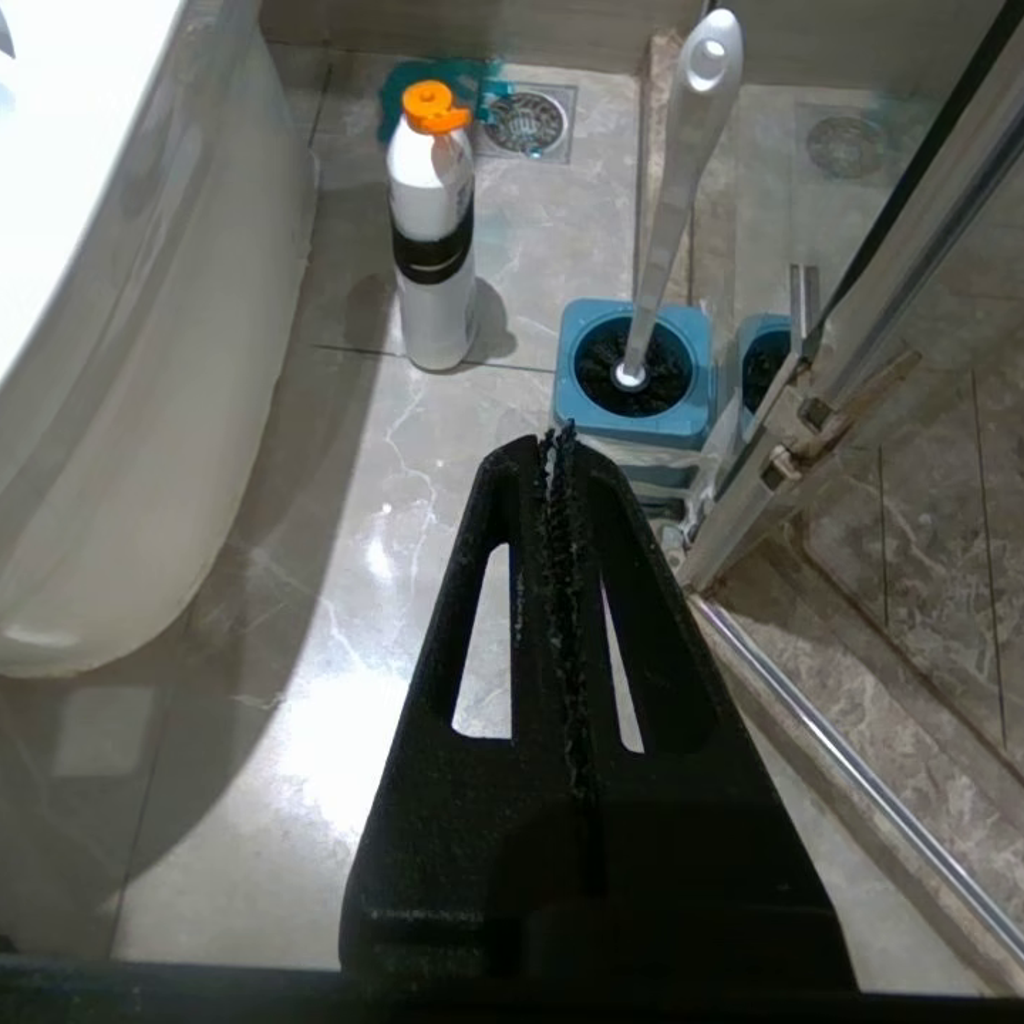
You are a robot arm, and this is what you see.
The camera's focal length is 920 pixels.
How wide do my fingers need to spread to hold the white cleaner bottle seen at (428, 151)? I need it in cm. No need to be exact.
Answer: 6 cm
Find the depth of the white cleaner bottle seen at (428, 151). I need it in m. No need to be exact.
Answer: 0.60 m
